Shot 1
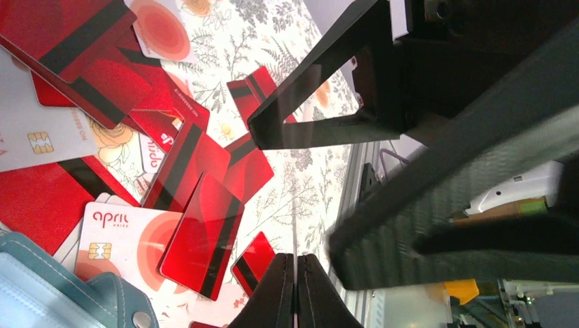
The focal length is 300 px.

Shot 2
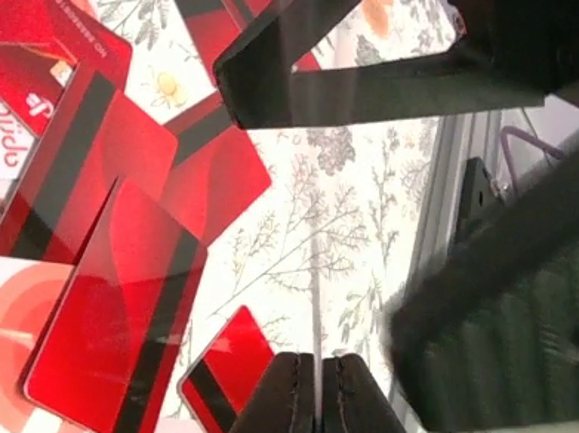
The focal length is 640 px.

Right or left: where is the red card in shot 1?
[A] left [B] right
A
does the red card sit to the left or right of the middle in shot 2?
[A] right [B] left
B
